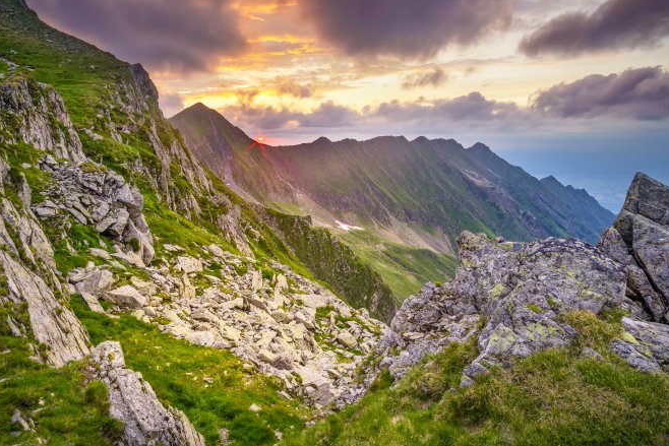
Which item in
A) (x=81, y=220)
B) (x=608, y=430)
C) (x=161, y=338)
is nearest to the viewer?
(x=608, y=430)

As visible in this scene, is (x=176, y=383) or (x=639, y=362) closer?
(x=639, y=362)

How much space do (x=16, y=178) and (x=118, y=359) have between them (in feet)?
69.1

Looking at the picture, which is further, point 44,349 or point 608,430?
point 44,349

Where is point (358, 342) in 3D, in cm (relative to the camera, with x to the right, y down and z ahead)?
(325, 1628, 4573)

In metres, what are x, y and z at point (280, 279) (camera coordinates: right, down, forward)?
(-9.41, 9.91, 58.79)

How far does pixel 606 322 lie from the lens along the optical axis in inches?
577

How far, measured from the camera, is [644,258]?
18.3m

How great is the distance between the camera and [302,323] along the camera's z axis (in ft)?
141

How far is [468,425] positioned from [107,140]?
267 feet

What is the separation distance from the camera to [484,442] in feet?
36.6

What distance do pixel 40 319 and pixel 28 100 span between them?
51552mm

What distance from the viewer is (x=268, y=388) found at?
2447 centimetres

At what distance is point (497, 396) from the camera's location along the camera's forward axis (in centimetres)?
1240

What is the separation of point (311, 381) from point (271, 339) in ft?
23.7

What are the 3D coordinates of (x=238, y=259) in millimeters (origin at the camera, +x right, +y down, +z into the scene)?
(-15928, 6108, 56414)

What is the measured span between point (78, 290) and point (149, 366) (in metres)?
9.39

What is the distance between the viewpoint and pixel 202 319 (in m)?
31.6

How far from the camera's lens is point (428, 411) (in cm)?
1373

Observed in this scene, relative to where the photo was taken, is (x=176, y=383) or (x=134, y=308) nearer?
(x=176, y=383)

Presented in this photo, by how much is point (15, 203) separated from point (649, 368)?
3631 centimetres

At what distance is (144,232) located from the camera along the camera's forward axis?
137 feet

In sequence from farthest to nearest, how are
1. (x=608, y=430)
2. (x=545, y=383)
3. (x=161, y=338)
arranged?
(x=161, y=338), (x=545, y=383), (x=608, y=430)
